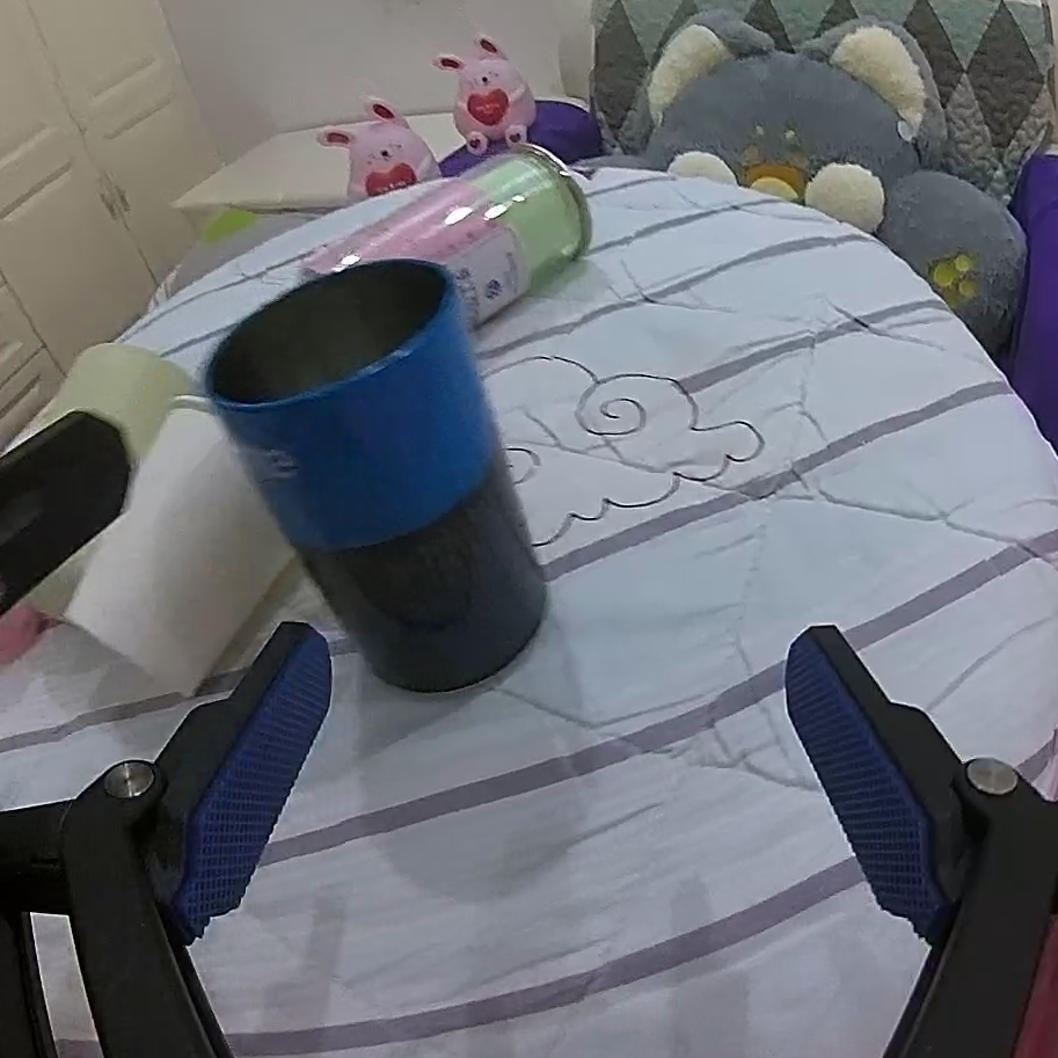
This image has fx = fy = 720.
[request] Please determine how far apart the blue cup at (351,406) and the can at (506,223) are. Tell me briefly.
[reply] Somewhere around 19.9 cm.
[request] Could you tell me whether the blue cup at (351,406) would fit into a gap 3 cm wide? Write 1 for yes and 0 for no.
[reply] 0
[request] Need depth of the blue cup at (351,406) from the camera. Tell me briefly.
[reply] Somewhere near 13.9 cm.
